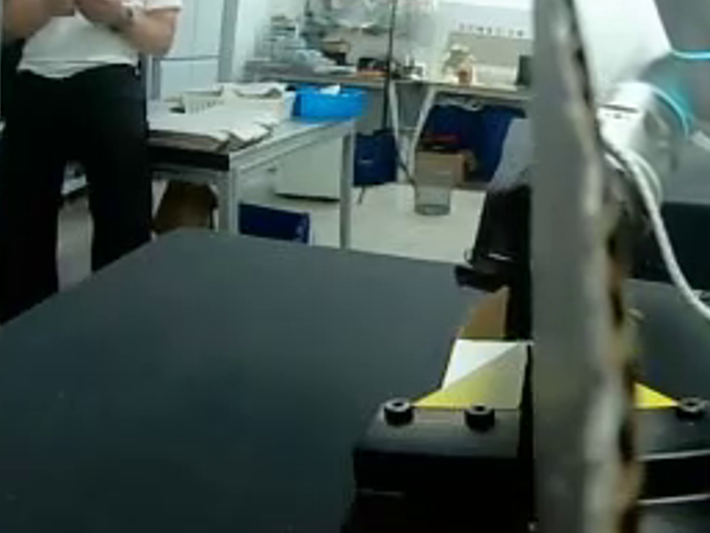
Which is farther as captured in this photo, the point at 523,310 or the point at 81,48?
the point at 81,48

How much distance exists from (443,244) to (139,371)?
2640 millimetres

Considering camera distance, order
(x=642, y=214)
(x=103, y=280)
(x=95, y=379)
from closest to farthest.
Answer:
1. (x=642, y=214)
2. (x=95, y=379)
3. (x=103, y=280)

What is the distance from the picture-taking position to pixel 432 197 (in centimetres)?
365.3

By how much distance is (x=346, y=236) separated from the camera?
7.953 feet

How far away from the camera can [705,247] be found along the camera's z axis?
1.035 m

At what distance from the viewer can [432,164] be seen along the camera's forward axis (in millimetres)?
3853

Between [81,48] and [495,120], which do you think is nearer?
[81,48]

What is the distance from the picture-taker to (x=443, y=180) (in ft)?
12.566

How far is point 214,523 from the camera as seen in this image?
32.8 centimetres

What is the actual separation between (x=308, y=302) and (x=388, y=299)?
0.087 metres

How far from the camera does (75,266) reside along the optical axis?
2519mm

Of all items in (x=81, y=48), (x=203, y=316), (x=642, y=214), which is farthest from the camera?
(x=81, y=48)

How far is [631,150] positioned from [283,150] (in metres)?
1.307

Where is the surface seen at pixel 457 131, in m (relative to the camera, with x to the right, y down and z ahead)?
(0.728, -0.973, 4.058)

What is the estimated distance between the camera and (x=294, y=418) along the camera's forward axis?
43.4cm

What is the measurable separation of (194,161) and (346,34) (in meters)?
3.679

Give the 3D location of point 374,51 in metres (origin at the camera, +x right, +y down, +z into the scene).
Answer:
(0.112, -1.764, 4.605)

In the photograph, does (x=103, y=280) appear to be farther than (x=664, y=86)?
Yes

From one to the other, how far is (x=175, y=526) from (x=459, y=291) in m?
0.429

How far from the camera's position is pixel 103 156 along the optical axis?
1.267 m

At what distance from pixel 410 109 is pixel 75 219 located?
2.582m

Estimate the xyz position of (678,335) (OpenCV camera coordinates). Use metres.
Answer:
(0.323, 0.083, 0.529)
